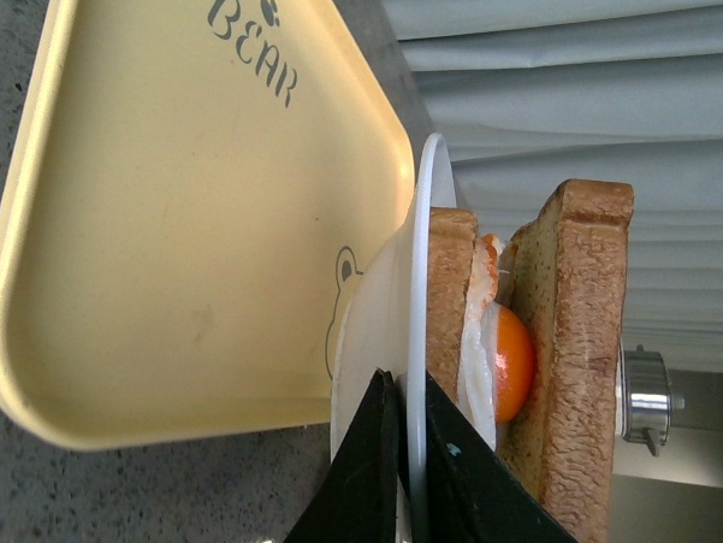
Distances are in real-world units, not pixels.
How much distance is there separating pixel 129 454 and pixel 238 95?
14.4 centimetres

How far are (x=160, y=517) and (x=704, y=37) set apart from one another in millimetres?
491

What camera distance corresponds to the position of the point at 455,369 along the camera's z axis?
0.123 m

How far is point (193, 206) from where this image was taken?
0.173 meters

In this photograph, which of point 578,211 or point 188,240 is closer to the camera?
point 578,211

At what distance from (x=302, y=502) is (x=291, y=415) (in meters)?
0.052

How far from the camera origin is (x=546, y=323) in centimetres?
13.3

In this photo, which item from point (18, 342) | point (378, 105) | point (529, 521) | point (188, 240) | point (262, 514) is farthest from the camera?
point (378, 105)

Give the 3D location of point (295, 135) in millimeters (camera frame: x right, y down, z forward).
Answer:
(-34, -69, 246)

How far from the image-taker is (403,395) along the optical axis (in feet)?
0.277

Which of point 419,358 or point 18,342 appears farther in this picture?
point 18,342

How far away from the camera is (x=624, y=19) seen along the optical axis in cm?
38.9

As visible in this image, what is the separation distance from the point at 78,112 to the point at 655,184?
0.651m

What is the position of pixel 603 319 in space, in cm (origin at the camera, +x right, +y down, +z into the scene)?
(6.4, 1.3, 12.6)

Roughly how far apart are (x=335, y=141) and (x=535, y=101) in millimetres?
285

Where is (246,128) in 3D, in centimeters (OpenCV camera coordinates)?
(-5.0, -6.1, 20.6)

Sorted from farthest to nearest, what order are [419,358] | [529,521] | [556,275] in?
1. [556,275]
2. [419,358]
3. [529,521]

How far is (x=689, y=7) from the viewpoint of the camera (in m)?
0.353

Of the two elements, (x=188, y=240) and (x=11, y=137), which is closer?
(x=11, y=137)

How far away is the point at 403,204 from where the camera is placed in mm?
404

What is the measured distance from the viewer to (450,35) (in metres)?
0.435

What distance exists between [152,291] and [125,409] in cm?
3.7

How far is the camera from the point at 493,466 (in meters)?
0.071
